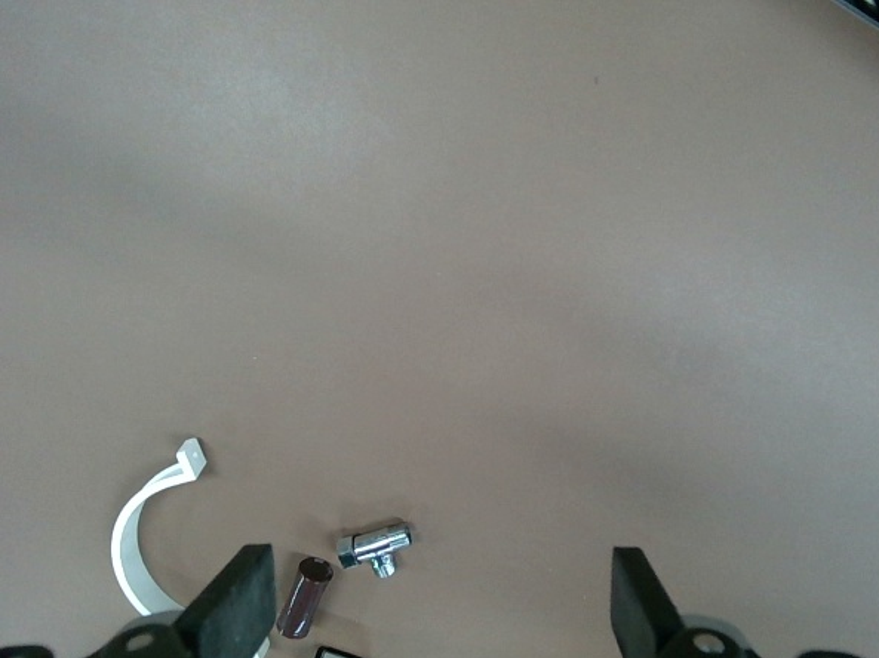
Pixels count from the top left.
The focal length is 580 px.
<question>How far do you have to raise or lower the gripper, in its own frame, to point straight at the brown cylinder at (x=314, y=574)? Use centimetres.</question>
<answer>13.7 centimetres down</answer>
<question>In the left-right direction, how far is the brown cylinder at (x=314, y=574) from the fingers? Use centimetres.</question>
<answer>12.4 centimetres to the left</answer>
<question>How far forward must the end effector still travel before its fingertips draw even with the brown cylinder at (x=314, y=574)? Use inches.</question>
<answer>11.5 inches</answer>
